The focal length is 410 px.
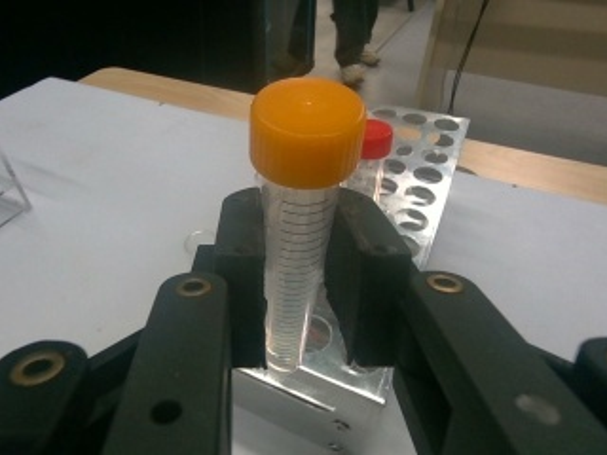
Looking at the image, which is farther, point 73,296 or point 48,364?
point 73,296

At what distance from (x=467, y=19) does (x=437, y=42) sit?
12.5cm

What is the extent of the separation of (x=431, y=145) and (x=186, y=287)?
26.3 centimetres

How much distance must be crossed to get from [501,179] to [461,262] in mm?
158

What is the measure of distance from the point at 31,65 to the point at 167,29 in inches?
21.67

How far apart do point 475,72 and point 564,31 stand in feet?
0.81

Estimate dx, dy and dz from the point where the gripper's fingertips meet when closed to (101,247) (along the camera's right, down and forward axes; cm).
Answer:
(-16.0, 0.9, 20.4)

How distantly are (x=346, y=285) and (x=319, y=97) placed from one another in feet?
0.12

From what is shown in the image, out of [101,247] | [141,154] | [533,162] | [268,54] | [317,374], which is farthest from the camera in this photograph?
[268,54]

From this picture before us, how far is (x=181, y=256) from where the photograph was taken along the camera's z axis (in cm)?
31.2

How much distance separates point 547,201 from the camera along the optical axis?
37.7 centimetres

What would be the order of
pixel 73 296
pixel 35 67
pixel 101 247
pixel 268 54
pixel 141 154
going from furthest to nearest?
1. pixel 268 54
2. pixel 35 67
3. pixel 141 154
4. pixel 101 247
5. pixel 73 296

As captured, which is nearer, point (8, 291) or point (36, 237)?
point (8, 291)

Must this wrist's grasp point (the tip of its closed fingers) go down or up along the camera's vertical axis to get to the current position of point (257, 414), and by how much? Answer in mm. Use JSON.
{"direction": "down", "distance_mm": 96}

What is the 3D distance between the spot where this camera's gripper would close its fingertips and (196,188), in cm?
28.3

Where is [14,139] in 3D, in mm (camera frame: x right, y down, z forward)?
(-324, -99, 431)

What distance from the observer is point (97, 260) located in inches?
12.02

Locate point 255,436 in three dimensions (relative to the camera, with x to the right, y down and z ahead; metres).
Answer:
(-0.026, 0.112, 0.218)

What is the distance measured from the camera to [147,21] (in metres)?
1.28

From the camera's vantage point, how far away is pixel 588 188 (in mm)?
426

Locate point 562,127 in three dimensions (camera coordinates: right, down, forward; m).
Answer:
(1.085, -0.421, 1.838)

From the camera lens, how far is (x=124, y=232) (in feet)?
1.08

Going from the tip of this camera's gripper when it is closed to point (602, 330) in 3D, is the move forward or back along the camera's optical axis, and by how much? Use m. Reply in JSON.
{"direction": "forward", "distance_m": 0.168}

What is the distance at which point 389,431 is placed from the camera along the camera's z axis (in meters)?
0.23

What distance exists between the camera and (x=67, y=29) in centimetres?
102.1

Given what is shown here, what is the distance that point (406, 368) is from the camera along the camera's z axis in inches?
3.10

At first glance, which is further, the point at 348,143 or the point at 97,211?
the point at 97,211
